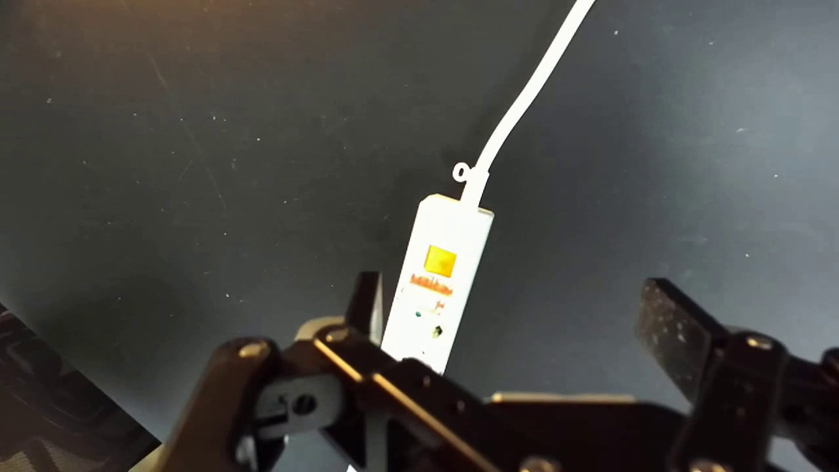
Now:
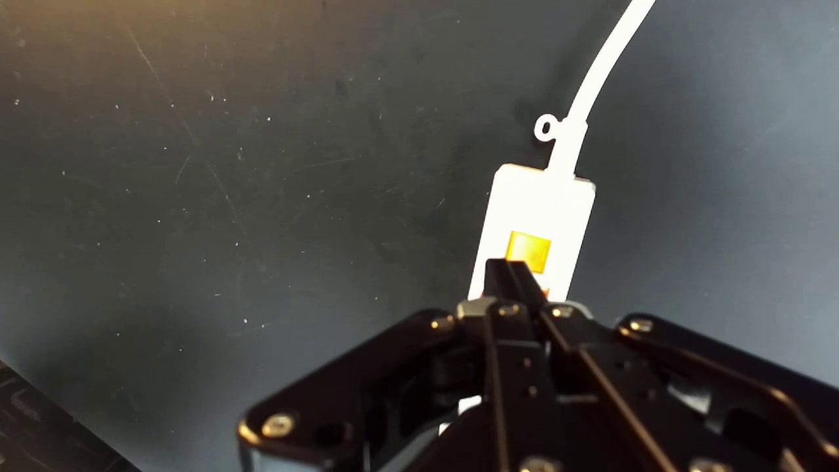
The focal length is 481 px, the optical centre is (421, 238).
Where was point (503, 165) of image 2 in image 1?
[429, 196]
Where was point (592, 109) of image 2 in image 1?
[493, 162]
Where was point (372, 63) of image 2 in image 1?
[341, 107]
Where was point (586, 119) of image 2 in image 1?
[488, 170]
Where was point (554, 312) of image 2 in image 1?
on the gripper
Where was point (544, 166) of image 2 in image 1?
[459, 198]
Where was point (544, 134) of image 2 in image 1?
[459, 176]
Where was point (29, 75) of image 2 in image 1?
[63, 80]
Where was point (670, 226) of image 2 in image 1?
[546, 250]
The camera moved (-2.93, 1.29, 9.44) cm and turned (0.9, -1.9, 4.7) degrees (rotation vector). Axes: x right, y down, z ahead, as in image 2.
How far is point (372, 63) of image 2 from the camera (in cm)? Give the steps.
Match in image 1: (341, 107)
Lens distortion: small
Corrected for the turn = (341, 107) rotated by (-0.9, 1.9, -4.7) degrees = (348, 122)
Shift in y = 122 - 63 = 59 px
Pixels from centre = 122 - 238 = -116 px
Depth = (focal length × move down - pixels from centre × move ahead) / shift = (481 × 1.29 - (-116) × 9.44) / 59 = (620.49 - (-1095.04)) / 59 = 1715.53 / 59 = 29.1 cm
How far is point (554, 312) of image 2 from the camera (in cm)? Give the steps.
Match in image 1: it moves with the camera, so can't triangulate
Depth ≈ 12.8 cm
